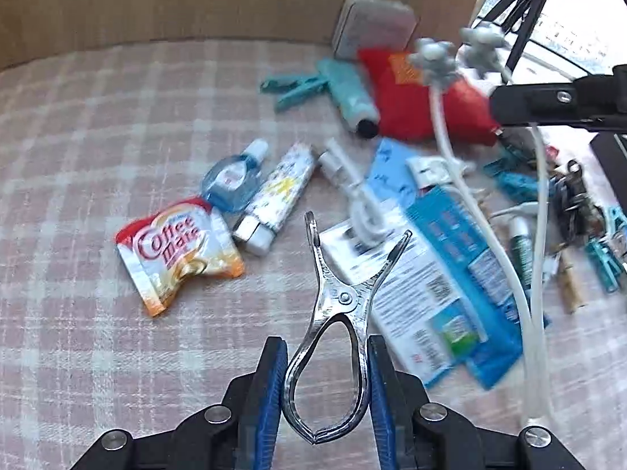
In the picture, if the shiny metal clip near [335, 310] slid a little to the left, would the sideways gap between the shiny metal clip near [335, 310] and the Coffee-mate sachet near [178, 251] widen?
Answer:
no
If a person looks straight into the lens, is the shiny metal clip near [335, 310] on their right side relative to the Coffee-mate sachet near [178, 251]?
Answer:
no
Which side, right or left, should the arm veer to avoid clipping the checked cloth near [48, 188]?
Answer:
right
